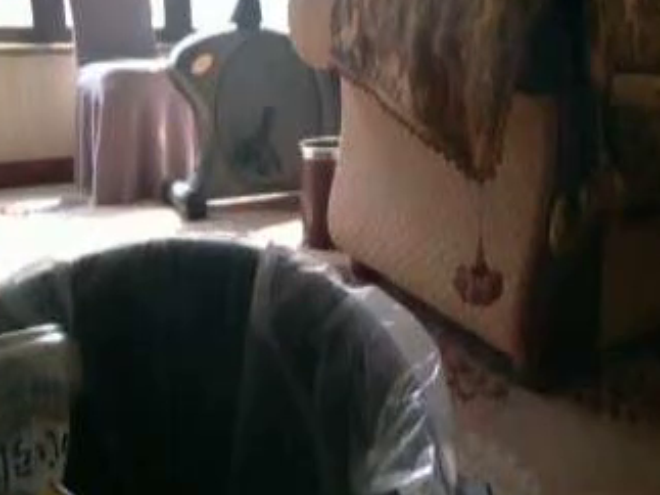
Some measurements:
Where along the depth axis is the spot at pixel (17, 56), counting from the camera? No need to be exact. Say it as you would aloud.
three hundred fourteen centimetres
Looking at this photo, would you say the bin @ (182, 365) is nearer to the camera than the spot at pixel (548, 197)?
yes
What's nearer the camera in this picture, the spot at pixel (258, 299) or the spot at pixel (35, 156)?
the spot at pixel (258, 299)
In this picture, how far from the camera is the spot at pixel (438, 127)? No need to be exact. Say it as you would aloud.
one hundred twenty centimetres
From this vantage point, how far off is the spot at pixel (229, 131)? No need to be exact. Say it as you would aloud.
two hundred seventy-four centimetres
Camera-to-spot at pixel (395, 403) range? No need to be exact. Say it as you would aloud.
twenty-two centimetres
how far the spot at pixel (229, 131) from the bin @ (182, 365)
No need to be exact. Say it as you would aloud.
two hundred fifty-two centimetres
